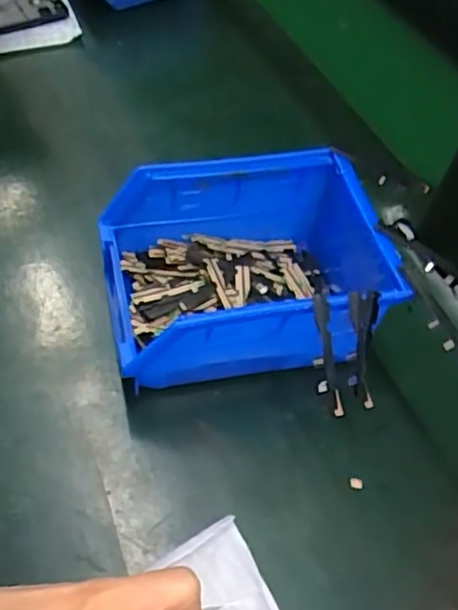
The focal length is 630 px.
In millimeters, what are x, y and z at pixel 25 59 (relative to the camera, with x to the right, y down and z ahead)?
(-169, -205, 515)

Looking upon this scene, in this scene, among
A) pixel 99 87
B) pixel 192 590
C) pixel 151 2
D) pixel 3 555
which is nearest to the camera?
pixel 192 590

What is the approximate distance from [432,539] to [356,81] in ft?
3.65

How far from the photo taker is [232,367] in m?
0.34

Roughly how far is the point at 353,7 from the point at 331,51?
0.09 m

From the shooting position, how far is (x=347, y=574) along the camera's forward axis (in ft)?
0.97

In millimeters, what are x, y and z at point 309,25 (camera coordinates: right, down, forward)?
(133, -467, 1079)

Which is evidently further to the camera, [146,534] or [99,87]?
[99,87]

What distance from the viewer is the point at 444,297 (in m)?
0.40

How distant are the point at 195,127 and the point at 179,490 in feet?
1.01

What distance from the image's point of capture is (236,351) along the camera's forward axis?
1.058 feet

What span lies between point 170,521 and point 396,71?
1201mm

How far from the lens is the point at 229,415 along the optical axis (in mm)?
334

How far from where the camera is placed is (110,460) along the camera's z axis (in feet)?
1.02

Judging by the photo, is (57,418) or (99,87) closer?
(57,418)

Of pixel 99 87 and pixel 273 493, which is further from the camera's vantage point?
pixel 99 87

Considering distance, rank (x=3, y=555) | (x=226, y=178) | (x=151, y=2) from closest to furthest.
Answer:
(x=3, y=555) → (x=226, y=178) → (x=151, y=2)

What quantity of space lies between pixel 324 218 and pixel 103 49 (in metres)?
0.28

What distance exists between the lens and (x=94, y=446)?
0.31 m

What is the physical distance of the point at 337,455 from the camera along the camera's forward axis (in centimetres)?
32.8

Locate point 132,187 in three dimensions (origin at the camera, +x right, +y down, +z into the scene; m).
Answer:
(-0.053, -0.064, 0.341)

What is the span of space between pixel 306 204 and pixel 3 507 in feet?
0.75

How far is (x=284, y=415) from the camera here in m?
0.34
